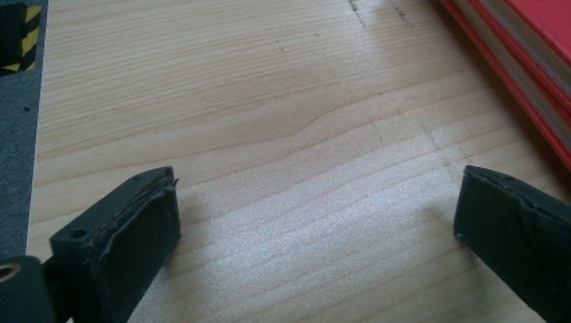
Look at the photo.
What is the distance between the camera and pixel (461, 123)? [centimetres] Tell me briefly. Along the camera's viewing axis, pixel (461, 123) is 11.5 centimetres out.
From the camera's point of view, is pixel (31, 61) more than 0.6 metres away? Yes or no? yes
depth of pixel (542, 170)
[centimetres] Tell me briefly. The depth of pixel (542, 170) is 10.6 centimetres.
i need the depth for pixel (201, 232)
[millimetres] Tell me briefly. Pixel (201, 232) has a depth from the camera of 98 millimetres.
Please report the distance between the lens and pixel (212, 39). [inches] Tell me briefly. Seen from the camera, pixel (212, 39) lies at a depth of 5.4 inches.
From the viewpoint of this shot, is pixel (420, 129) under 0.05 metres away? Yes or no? no
